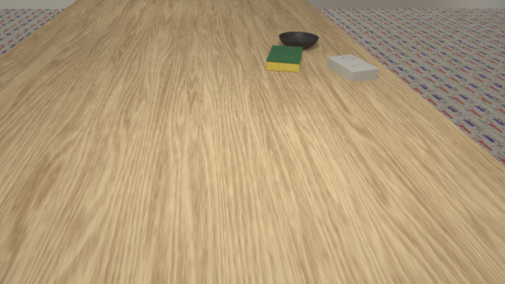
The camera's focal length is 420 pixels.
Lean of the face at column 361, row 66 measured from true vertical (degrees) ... 89°
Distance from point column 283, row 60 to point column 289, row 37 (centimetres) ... 22.7 centimetres
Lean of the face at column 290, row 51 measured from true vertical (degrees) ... 90°
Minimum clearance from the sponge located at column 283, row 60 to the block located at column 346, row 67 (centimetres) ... 6.0 centimetres
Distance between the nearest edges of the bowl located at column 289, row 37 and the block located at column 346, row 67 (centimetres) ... 10.4 centimetres
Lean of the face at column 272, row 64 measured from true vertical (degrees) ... 1°
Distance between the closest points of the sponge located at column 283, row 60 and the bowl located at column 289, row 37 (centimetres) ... 2.8 centimetres
